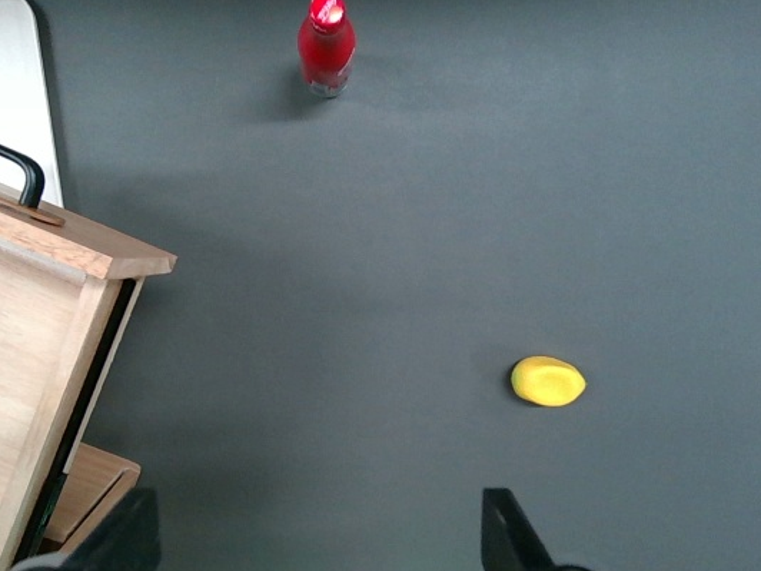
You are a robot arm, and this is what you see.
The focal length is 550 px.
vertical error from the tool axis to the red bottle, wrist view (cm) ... up by 24
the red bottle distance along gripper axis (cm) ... 33
